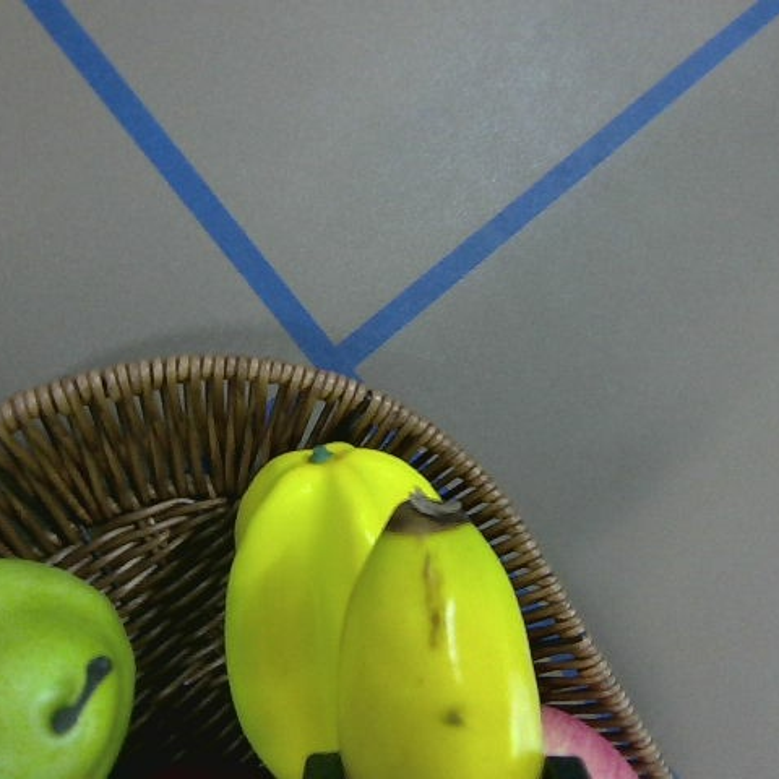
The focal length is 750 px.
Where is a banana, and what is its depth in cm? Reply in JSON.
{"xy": [437, 680], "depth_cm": 12.7}
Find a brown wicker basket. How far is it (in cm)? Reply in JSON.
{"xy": [109, 474], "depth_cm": 22.4}
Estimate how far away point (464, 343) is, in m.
0.275
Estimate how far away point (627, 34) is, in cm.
29.8
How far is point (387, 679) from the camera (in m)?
0.129
